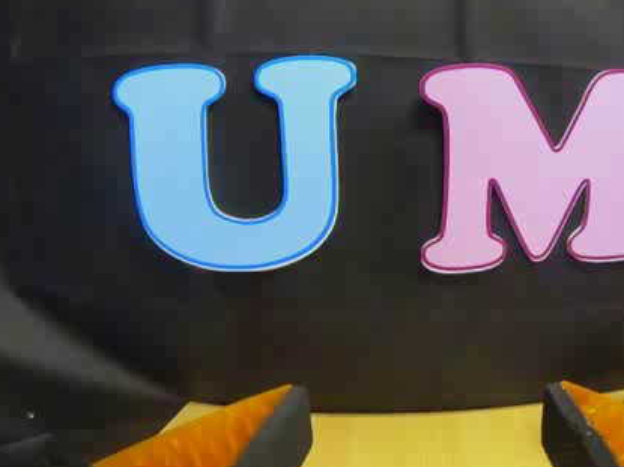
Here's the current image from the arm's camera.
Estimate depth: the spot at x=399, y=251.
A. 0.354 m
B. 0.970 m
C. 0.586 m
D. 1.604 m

C

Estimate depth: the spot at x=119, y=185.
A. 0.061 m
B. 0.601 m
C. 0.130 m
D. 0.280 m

B

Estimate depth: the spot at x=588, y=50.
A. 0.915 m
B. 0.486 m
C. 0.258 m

B

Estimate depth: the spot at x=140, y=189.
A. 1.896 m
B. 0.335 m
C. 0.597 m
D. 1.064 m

C

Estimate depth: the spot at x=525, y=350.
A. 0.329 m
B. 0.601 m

B

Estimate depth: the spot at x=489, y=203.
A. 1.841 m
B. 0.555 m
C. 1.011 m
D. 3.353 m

B

